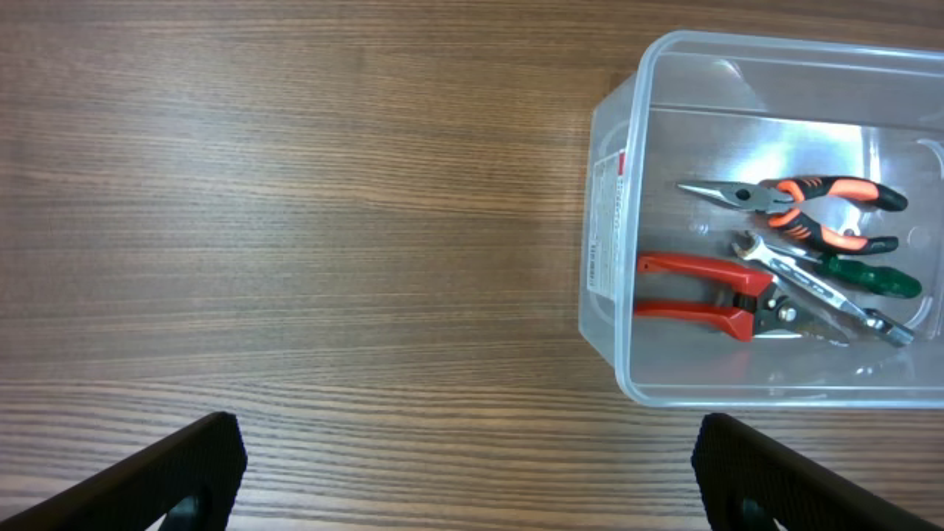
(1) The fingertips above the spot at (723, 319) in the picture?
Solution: No.
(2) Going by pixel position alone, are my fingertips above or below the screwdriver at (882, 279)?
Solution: The fingertips appear below the screwdriver at (882, 279) in the picture.
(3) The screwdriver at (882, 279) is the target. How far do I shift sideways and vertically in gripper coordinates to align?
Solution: You'd move 0.296 m to the right and 0.088 m down.
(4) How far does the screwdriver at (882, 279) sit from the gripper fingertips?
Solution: 0.388 m, roughly.
